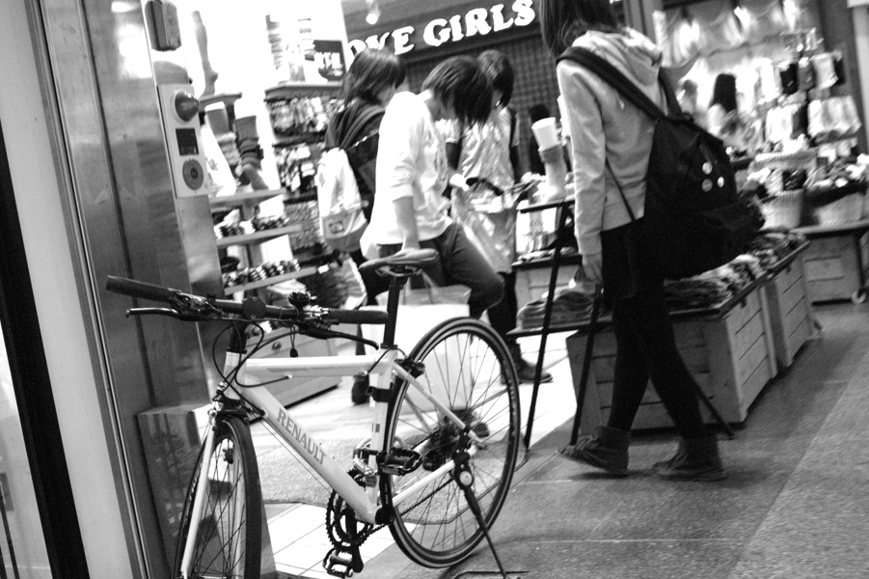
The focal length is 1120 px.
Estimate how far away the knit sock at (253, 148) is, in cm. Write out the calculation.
Endpoints: (243, 117), (255, 190)
Physical size ≈ 36.8 cm
Size in pixels = √((255 − 243)² + (190 − 117)²) = 74 px
Depth = focal length × physical size ÷ size in pixels = 1120 × 36.8 ÷ 74 = 557.0 cm
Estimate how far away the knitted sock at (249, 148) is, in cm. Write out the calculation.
Endpoints: (243, 117), (255, 190)
Physical size ≈ 36.8 cm
Size in pixels = √((255 − 243)² + (190 − 117)²) = 74 px
Depth = focal length × physical size ÷ size in pixels = 1120 × 36.8 ÷ 74 = 557.0 cm
